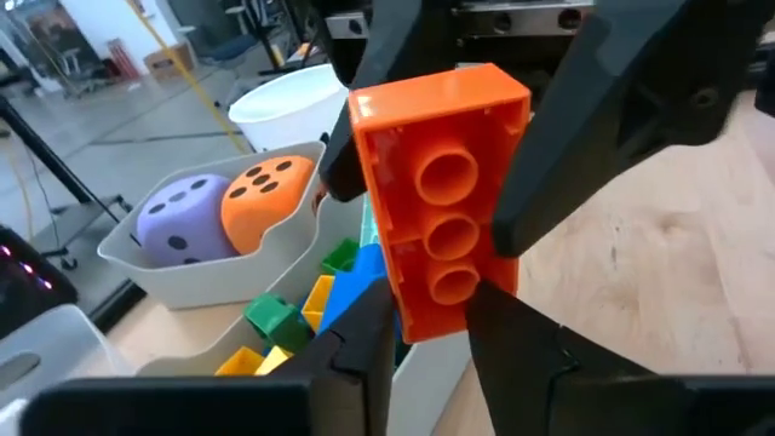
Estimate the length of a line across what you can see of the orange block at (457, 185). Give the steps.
Physical size ≈ 5.0 cm
Edge pixels: (432, 75), (480, 279)
Size in pixels = √((480 - 432)² + (279 - 75)²) = 210 px
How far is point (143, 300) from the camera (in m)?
0.41
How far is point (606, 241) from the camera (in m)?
0.30
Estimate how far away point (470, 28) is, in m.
0.13
